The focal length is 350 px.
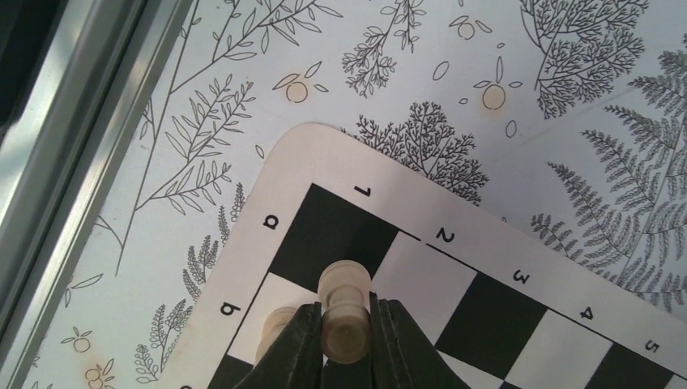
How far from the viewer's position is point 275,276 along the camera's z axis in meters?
0.13

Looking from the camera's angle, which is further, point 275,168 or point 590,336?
point 590,336

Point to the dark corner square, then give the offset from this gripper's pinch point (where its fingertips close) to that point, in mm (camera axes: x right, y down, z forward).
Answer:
(331, 235), offset (-7, -20, 34)

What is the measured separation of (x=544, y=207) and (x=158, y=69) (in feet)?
0.50

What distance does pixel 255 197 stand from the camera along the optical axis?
124 mm

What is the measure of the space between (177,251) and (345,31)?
9.9 cm

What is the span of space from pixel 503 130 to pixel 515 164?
0.01 meters

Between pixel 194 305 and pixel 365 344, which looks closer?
pixel 365 344

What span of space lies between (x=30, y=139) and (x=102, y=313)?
6.5 centimetres

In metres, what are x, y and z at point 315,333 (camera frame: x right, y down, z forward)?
(-0.006, 0.030, 0.076)

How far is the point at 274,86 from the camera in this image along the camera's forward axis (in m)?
0.12

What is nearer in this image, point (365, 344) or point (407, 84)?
point (365, 344)

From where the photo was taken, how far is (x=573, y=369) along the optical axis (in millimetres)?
151

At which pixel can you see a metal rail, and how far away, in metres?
[73, 147], 0.117 metres

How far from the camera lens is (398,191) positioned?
130 millimetres

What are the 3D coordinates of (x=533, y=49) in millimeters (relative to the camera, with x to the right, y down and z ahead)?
(69, -54, 127)

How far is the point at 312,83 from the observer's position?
0.397 feet

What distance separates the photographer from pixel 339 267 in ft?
0.37

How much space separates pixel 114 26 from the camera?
112 mm
